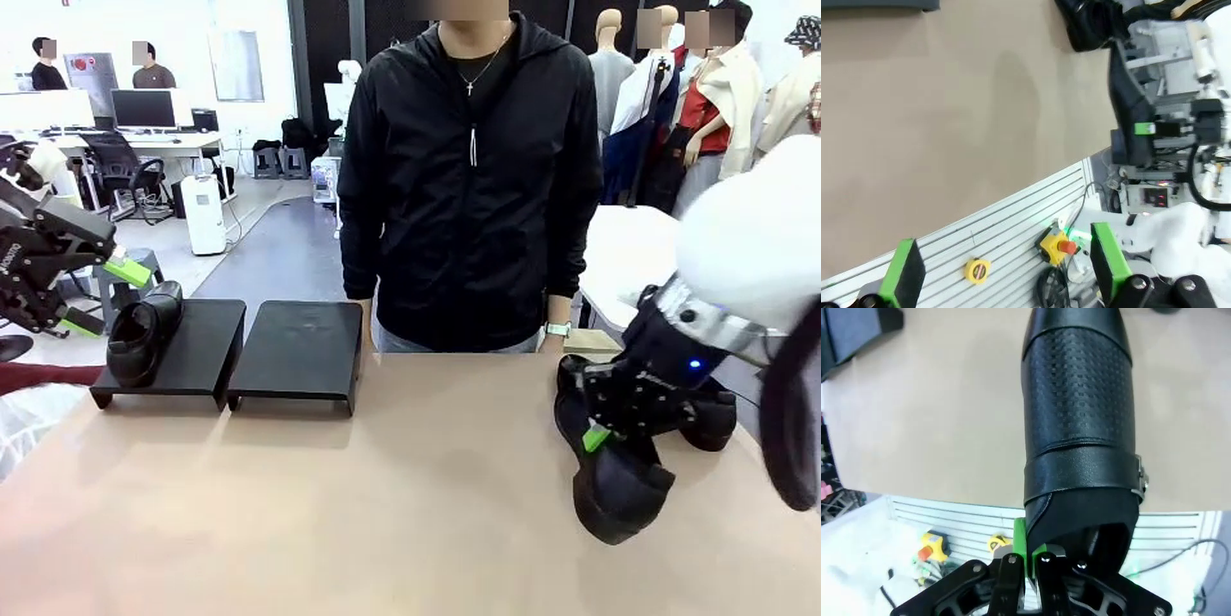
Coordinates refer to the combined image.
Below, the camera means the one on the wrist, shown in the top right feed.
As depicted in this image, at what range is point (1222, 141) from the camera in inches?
20.55

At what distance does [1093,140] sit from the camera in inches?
33.69

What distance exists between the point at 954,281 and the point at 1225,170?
2.553 metres

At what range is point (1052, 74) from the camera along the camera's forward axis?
73.4 cm

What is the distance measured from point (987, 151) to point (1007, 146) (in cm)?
5.2

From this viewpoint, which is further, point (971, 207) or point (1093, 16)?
point (1093, 16)

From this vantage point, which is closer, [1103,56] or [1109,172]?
[1103,56]

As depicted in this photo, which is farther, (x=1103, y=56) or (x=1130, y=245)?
(x=1103, y=56)

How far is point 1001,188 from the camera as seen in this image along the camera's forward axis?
2.007ft

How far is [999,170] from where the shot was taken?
0.608 m

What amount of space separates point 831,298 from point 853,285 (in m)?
0.054

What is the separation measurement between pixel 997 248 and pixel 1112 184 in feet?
7.169

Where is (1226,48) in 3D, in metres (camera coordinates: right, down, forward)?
(2.359, -1.199, 2.992)

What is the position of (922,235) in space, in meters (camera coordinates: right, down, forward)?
(-0.169, 0.134, 0.484)

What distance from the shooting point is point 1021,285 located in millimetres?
836

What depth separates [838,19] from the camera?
0.382 metres

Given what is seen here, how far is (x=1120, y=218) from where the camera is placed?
91.2cm
